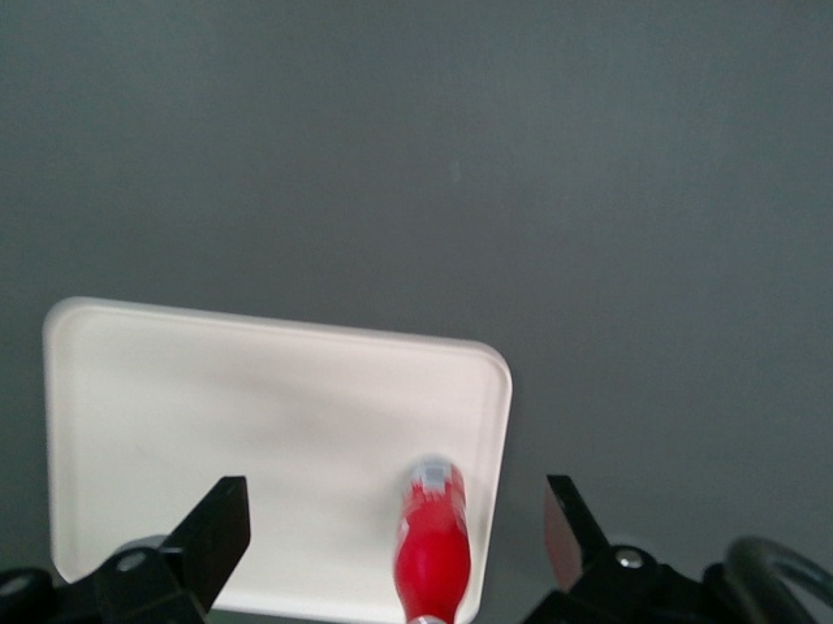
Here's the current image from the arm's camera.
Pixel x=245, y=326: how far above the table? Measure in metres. Its height is 0.000 m.
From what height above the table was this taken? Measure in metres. It's 0.398 m up.
